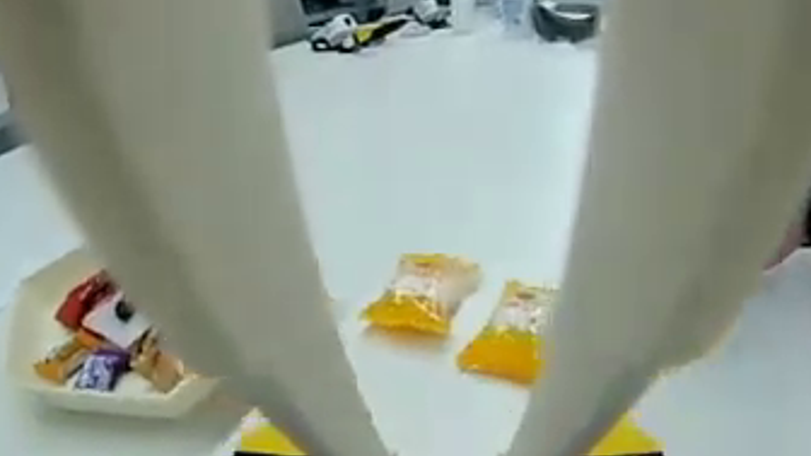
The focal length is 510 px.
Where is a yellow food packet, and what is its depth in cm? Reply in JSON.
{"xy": [430, 283], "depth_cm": 27.6}
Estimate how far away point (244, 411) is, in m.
0.215
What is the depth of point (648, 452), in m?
0.078
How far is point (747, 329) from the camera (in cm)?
24.0
